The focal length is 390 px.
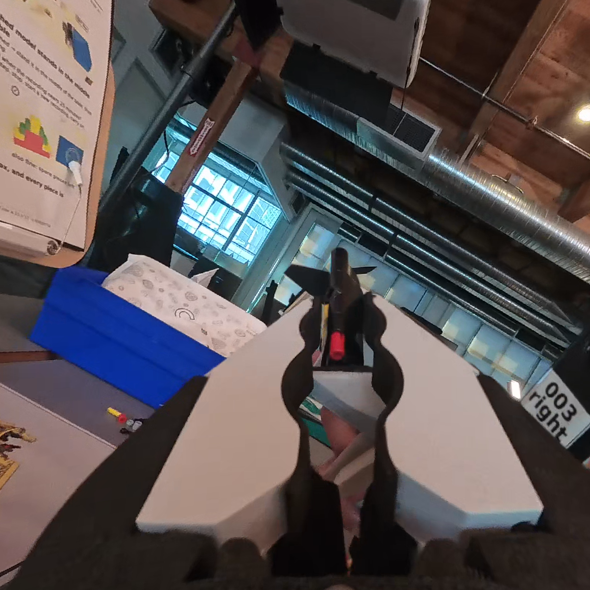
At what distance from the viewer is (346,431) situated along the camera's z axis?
212mm

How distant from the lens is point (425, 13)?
617 mm

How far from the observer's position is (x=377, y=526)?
0.139 meters

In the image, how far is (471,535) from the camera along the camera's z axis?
5.6 centimetres

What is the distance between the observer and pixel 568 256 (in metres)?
3.372

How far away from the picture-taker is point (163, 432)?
3.21 inches

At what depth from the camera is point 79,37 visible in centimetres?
41.9

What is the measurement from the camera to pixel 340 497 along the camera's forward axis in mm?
152

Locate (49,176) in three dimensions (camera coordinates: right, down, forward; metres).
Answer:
(-0.208, -0.098, 0.394)

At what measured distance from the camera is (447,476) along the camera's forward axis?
0.065 m
